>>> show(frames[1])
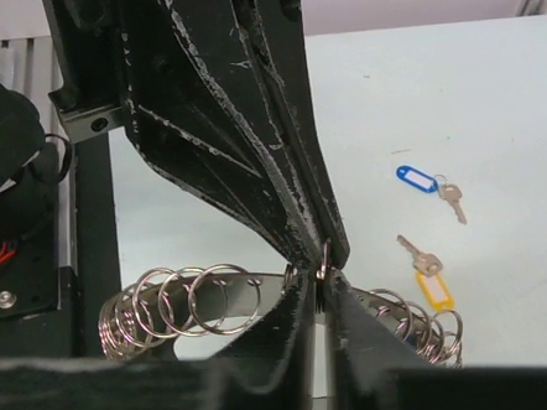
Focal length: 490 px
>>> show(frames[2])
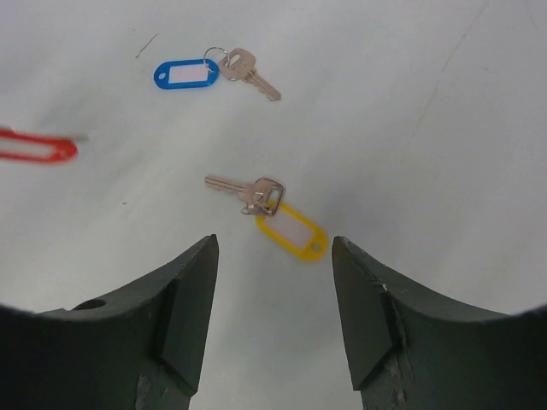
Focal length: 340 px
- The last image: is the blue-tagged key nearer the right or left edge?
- Left.
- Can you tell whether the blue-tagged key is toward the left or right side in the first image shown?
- Right.
